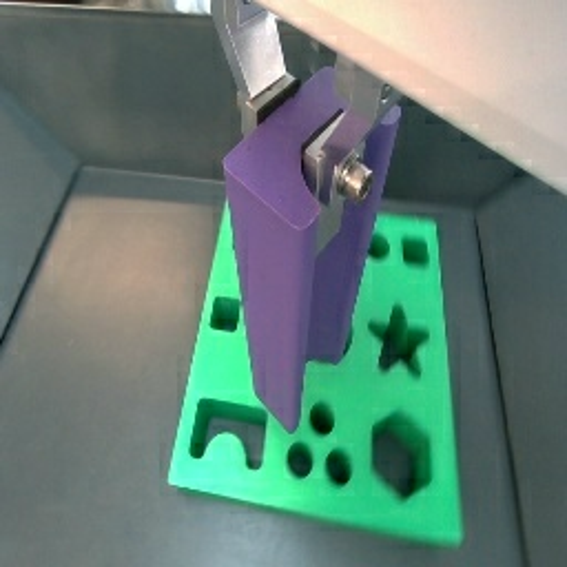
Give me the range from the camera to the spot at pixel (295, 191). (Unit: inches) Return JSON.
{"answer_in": 4.5}
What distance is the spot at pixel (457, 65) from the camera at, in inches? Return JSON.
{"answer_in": 2.6}
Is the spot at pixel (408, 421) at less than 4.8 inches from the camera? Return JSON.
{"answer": false}
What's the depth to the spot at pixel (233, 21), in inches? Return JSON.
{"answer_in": 4.4}
